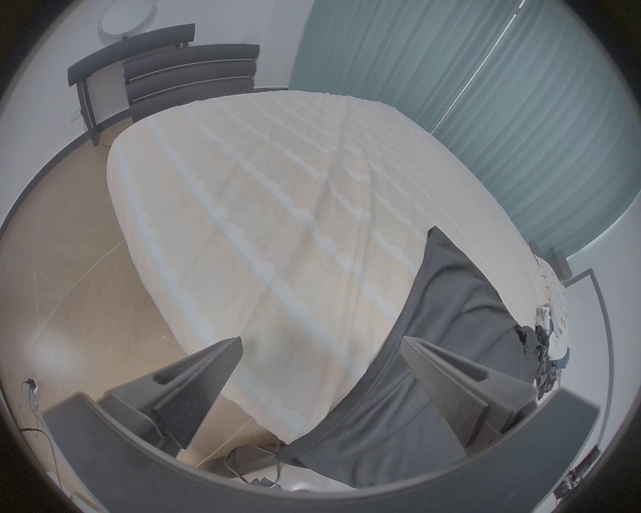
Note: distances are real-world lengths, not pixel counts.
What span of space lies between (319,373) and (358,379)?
39 millimetres

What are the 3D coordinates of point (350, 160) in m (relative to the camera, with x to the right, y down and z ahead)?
(0.056, -0.181, 0.298)

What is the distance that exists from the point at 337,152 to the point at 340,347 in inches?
12.05

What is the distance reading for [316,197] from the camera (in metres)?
0.220

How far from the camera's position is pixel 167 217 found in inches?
5.88

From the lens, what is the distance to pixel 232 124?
25.7cm

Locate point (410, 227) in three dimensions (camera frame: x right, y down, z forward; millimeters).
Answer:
(150, -48, 267)

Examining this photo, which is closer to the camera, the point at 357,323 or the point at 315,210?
the point at 357,323

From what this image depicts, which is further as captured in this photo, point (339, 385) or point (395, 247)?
point (395, 247)

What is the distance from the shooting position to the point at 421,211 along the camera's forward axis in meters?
0.306

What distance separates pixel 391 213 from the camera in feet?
0.875

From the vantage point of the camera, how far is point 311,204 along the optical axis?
8.37 inches

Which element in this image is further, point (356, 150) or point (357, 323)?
point (356, 150)

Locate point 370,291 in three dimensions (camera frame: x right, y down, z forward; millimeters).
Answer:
(55, 39, 187)

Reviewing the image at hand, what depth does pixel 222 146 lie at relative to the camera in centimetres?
22.1

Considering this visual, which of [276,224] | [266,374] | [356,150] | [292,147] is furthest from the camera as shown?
[356,150]

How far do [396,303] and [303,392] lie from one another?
0.452 ft

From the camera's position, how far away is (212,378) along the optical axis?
0.197ft

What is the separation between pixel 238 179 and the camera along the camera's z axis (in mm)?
200

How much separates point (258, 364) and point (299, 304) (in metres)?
0.065

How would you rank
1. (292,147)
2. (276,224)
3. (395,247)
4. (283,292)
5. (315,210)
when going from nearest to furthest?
(283,292)
(276,224)
(315,210)
(395,247)
(292,147)

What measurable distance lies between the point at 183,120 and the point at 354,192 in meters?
0.354

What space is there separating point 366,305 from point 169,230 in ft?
0.736
